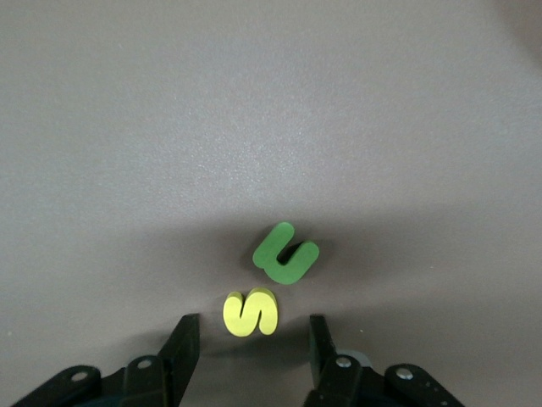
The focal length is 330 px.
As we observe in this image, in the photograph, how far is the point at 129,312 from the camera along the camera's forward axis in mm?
154

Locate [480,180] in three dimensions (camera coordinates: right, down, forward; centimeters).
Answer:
(9.9, -1.3, 15.5)

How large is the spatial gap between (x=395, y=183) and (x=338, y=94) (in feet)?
0.164

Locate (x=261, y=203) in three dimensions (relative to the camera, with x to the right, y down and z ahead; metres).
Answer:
(-0.006, -0.002, 0.154)

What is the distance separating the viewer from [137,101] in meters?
0.152

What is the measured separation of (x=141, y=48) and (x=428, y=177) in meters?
0.147

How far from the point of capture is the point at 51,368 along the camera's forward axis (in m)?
0.154

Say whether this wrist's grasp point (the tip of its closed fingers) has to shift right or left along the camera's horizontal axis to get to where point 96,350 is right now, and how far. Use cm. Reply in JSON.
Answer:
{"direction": "left", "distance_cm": 7.4}

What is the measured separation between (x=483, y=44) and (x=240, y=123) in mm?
121

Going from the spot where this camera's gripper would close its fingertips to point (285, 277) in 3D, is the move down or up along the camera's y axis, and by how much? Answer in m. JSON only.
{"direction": "up", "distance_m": 0.031}

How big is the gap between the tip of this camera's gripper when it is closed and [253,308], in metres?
0.023

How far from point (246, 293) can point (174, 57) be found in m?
0.116

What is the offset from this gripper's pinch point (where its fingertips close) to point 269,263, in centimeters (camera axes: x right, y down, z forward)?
(0.9, -3.7, -1.6)

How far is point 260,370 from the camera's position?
6.13 inches

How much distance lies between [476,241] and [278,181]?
0.324 ft

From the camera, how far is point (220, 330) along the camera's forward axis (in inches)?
6.10

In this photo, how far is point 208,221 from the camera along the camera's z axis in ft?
0.505

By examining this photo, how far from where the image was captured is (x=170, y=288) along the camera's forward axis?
0.154 meters

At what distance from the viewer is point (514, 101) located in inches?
6.09

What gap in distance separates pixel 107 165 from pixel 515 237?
0.645 ft

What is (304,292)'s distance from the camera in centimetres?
15.5

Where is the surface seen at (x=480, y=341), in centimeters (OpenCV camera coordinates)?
(10.0, 6.4, 15.6)
